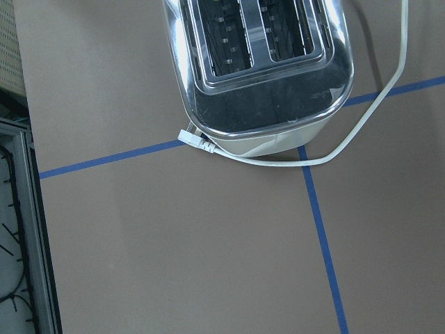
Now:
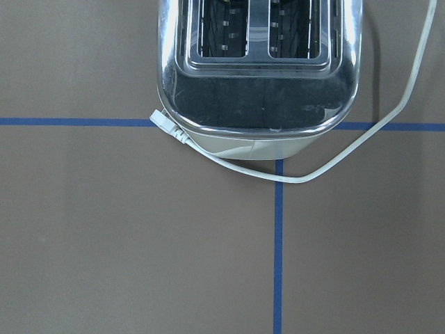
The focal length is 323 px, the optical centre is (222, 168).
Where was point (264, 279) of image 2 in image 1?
[314, 256]
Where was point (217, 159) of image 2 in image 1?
[245, 159]
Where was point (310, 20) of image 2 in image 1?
[298, 21]
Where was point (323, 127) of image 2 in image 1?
[333, 108]
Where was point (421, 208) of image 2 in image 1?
[442, 158]
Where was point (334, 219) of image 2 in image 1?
[364, 187]
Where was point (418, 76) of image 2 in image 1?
[410, 38]
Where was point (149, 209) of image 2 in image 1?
[196, 217]
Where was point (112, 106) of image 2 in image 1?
[143, 136]
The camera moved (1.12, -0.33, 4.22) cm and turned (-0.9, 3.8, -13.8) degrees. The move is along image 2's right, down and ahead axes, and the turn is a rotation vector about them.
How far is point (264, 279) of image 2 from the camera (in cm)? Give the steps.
In image 1: (314, 256)
Lens distortion: small
Corrected for the turn = (314, 256) rotated by (0.9, -3.8, 13.8) degrees = (269, 266)
Parallax in y = 266 - 279 = -13 px
Pixels from centre = 266 - 168 = 98 px
Depth = (focal length * move down - pixels from centre * move ahead) / parallax = (323 * (-0.33) - 98 * 4.22) / (-13) = (-106.59 - 413.56) / (-13) = -520.15 / (-13) = 40.0 cm
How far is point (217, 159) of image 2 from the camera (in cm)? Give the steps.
In image 1: (245, 159)
Lens distortion: small
Corrected for the turn = (245, 159) rotated by (0.9, -3.8, 13.8) degrees = (226, 157)
Parallax in x = 226 - 217 = 9 px, too small to triangulate
Estimated depth ≈ 39.9 cm
